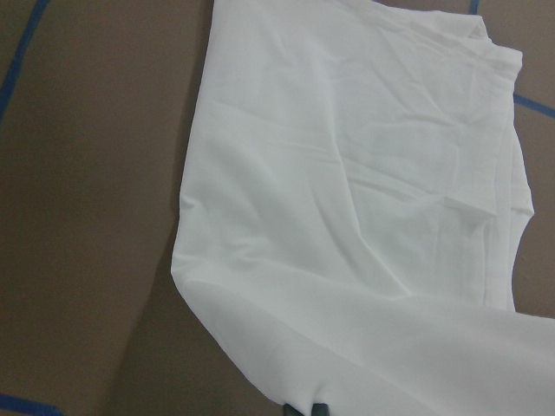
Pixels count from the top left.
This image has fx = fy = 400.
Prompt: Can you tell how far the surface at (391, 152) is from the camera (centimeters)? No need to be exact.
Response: approx. 39 cm

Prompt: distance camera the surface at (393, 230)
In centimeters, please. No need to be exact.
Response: approx. 37 cm

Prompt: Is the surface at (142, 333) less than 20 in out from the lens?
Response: yes

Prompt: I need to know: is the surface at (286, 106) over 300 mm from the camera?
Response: yes

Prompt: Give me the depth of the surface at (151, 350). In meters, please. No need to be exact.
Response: approx. 0.31 m

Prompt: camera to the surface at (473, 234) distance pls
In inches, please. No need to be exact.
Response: approx. 16 in

